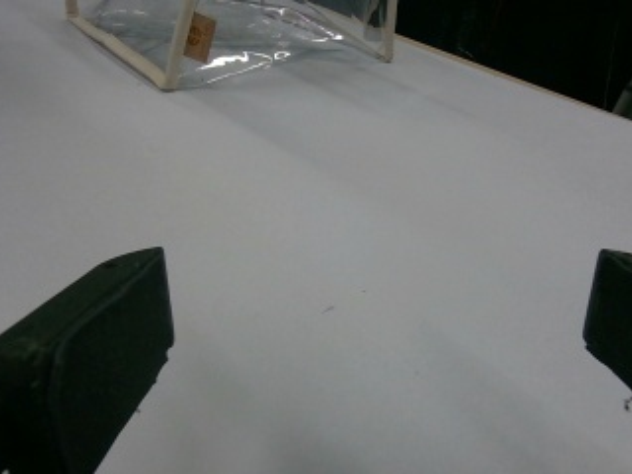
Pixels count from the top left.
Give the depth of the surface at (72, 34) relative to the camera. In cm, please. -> Maybe 41.7 cm.
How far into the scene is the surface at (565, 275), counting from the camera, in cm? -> Close to 20.6 cm.
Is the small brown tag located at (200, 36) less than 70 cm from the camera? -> yes
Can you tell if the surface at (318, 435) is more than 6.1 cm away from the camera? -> yes
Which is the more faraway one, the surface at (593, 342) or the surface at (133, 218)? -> The surface at (133, 218).
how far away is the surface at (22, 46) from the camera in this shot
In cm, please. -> Around 37.6 cm.
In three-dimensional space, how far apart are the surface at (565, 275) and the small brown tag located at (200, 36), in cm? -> 29.7 cm or so.
